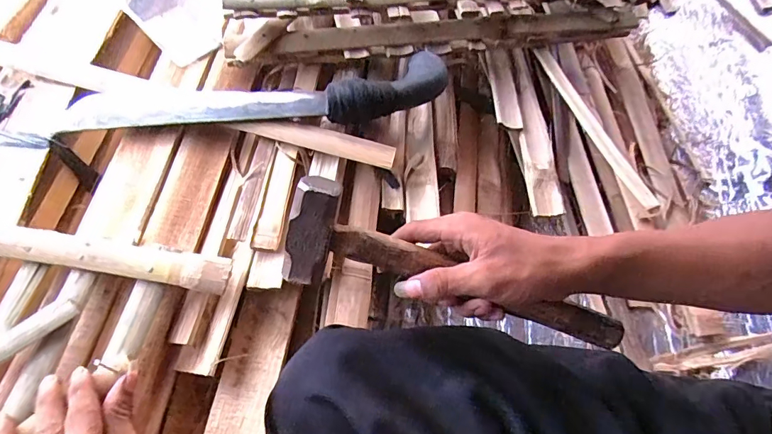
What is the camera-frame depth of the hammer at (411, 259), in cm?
33.1
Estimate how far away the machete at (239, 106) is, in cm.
45.2
